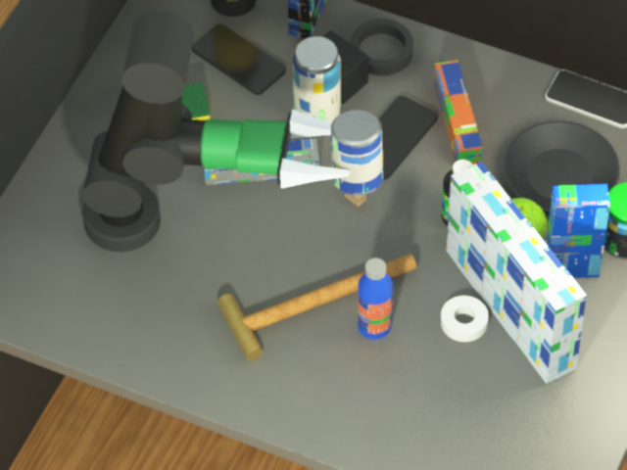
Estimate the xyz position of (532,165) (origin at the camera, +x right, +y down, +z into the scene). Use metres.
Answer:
(0.342, -0.108, 4.097)

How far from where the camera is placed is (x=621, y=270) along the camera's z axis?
156.79 inches

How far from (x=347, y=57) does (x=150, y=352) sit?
0.59m

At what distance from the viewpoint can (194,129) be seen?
383.5 cm

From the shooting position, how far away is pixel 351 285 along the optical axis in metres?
3.94

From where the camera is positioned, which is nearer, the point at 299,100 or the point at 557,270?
the point at 557,270

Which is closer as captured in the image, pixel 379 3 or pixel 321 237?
pixel 321 237

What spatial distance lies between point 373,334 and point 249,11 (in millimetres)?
675

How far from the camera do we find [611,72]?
4.67 m

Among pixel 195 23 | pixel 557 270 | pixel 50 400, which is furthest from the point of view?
pixel 50 400

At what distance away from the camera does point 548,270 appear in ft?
12.30

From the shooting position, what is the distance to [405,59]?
4.20 meters

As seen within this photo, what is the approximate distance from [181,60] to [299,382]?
52.7 cm

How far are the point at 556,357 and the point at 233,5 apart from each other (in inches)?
33.84

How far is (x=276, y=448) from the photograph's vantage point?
3812 mm

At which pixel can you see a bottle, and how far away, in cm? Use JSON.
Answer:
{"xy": [374, 301], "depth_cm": 383.1}

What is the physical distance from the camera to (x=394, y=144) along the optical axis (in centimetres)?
411.9

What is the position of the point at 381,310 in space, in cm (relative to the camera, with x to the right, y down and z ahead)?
(10.0, 11.1, 385.4)
